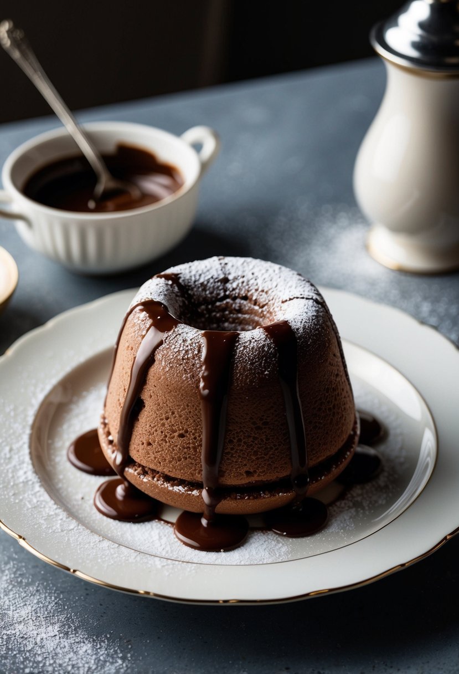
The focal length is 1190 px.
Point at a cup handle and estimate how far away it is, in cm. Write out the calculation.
Location: (205, 143)
Opposite edges: (195, 127), (211, 162)
Size in the image = √((211 − 195)² + (162 − 127)²) = 38 px
Physical size ≈ 2.1 cm
Depth = focal length × physical size / size in the image = 1190 × 2.1 / 38 = 65.8 cm
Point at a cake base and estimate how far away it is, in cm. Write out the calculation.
Location: (231, 495)
Opposite edges: (112, 465), (346, 465)
Size in the image = 346 − 112 = 234 px
Physical size ≈ 9.0 cm
Depth = focal length × physical size / size in the image = 1190 × 9.0 / 234 = 45.8 cm
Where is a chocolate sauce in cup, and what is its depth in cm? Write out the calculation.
Location: (82, 182)
Opposite edges: (22, 189), (180, 175)
Size in the image = √((180 − 22)² + (189 − 175)²) = 159 px
Physical size ≈ 8.4 cm
Depth = focal length × physical size / size in the image = 1190 × 8.4 / 159 = 62.9 cm
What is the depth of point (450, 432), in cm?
49.3
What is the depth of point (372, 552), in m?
0.432
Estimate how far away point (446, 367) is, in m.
0.521
